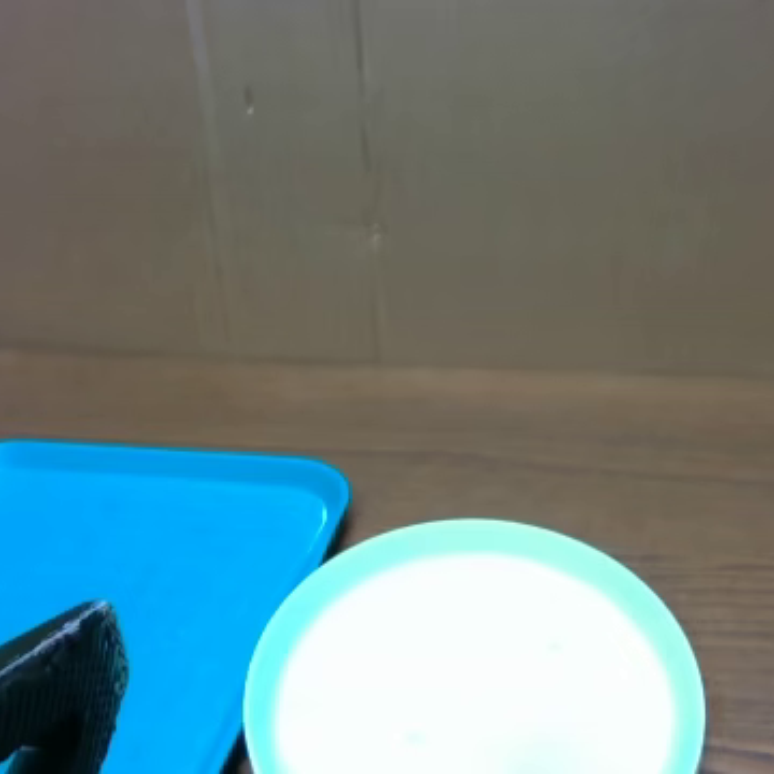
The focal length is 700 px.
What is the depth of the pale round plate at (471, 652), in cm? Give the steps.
Real size ≈ 18.3 cm
Edge pixels: (259, 647), (689, 647)
Apparent size = 689 - 259 = 430 px
Depth = focal length × real size / apparent size = 700 × 18.3 / 430 = 29.8 cm
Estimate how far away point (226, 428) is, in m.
0.549
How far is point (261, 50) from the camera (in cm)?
56.5
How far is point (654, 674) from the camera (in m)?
0.296
